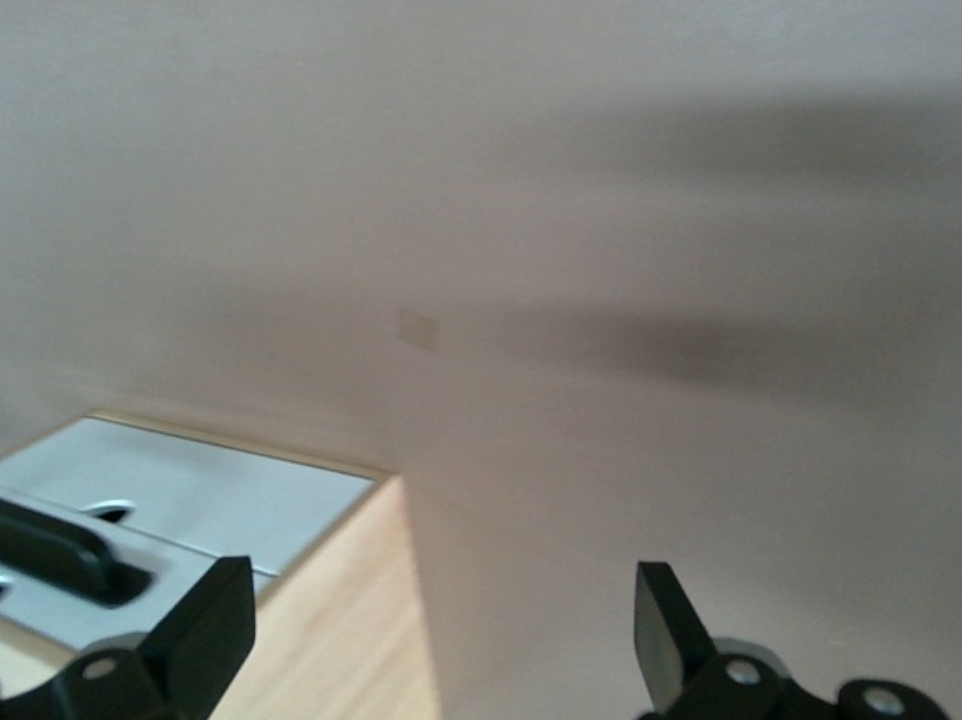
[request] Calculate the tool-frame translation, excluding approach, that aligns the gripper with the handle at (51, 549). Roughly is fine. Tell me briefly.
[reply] Go 9 inches to the left and 3 inches down.
